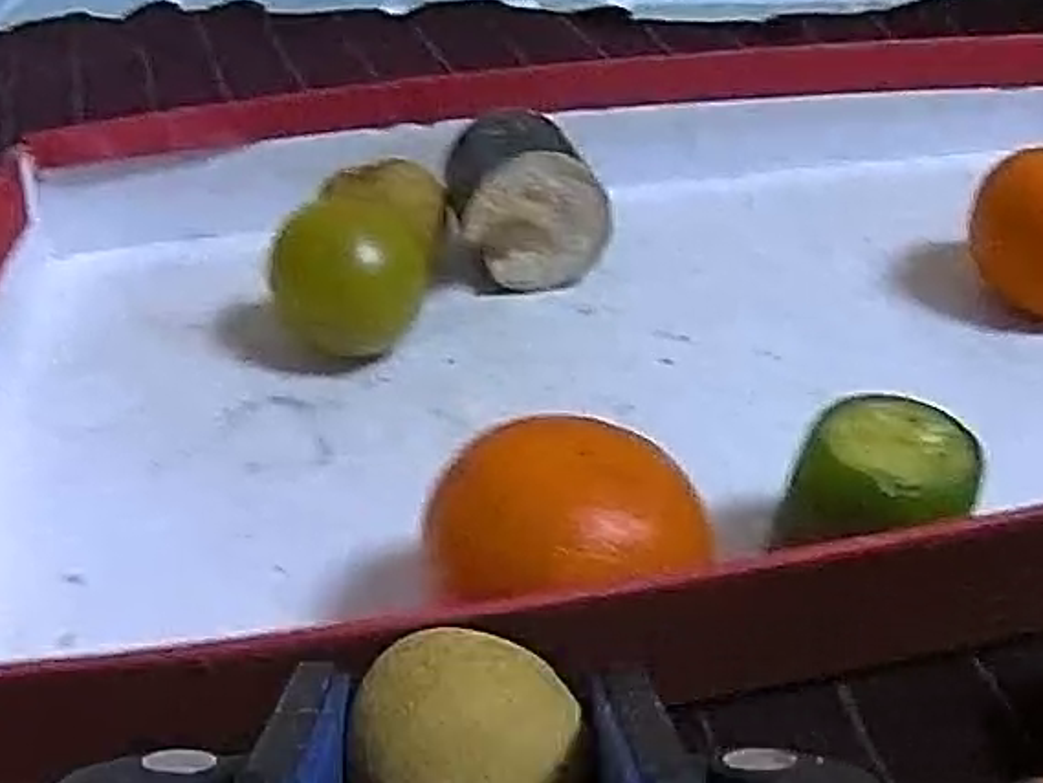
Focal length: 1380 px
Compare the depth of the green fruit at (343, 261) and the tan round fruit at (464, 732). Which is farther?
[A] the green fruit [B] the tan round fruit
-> [A]
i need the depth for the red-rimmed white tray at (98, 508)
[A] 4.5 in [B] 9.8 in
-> [B]
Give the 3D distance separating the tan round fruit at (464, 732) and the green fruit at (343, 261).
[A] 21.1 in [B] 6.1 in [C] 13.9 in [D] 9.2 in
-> [B]
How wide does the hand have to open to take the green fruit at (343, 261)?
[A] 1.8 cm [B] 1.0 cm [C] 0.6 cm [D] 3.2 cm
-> [D]
